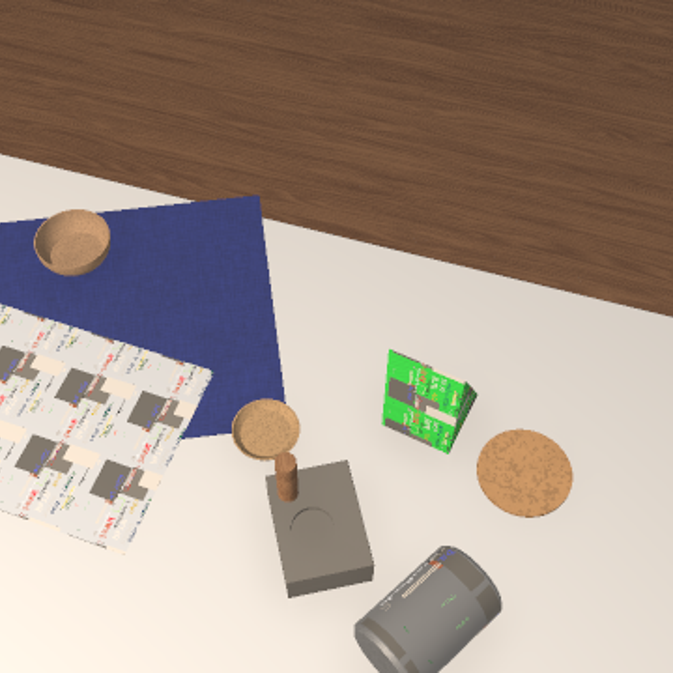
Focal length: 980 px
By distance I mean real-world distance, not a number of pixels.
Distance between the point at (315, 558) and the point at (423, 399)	17.3cm
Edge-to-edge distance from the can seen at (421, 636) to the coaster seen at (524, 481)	8.1cm
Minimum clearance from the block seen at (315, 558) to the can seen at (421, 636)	2.6cm
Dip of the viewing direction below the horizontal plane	57°
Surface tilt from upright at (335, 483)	90°
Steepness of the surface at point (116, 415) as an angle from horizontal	0°
